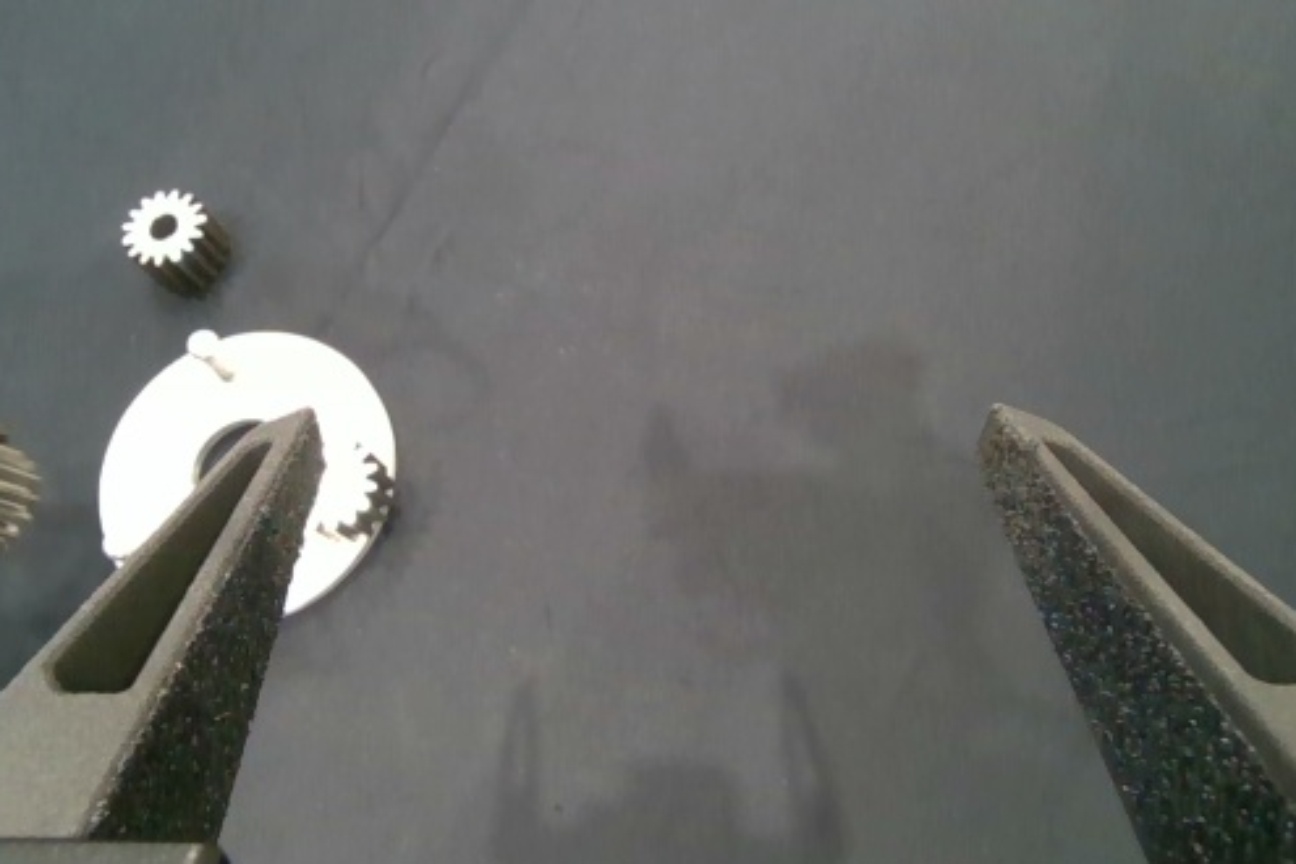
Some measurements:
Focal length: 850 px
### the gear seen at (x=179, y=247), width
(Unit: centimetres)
About 4.8 cm, judging by the image.

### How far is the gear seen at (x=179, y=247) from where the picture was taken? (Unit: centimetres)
The depth is 41.2 cm.

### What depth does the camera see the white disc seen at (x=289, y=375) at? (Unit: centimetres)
About 40.0 cm.

